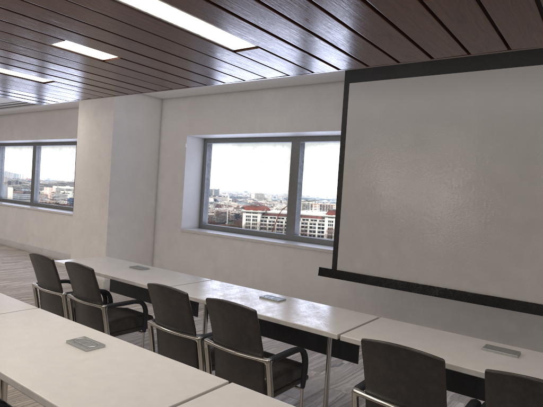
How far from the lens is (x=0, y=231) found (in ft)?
34.9

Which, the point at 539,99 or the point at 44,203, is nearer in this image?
the point at 539,99

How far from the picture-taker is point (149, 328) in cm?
315

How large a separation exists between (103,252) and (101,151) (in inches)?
58.6

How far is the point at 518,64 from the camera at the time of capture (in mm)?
3896

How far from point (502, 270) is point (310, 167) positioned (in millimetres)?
2951

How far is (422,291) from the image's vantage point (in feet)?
14.2

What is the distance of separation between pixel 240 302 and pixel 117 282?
2.01m

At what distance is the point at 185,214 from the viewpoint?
23.6ft

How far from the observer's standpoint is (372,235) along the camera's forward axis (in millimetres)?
4634

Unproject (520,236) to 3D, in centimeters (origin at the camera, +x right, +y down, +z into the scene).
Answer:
(205, 27, 386)

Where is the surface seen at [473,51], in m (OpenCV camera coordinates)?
(1.19, -0.90, 2.77)

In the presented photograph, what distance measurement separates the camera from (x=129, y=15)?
2.54 metres

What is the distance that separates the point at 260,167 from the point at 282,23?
4.34 meters

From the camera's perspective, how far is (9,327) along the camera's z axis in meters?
2.40

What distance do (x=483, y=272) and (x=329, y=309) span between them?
163 cm

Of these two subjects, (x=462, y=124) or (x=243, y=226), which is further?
(x=243, y=226)

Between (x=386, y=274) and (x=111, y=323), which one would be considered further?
(x=386, y=274)

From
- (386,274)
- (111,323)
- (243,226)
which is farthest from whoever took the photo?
(243,226)

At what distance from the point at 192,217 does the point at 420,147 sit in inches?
158

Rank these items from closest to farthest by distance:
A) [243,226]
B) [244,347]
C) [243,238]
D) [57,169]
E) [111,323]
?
[244,347] < [111,323] < [243,238] < [243,226] < [57,169]

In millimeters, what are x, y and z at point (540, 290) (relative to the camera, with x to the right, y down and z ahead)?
(2154, 698, 3771)

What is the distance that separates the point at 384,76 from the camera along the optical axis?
459 centimetres
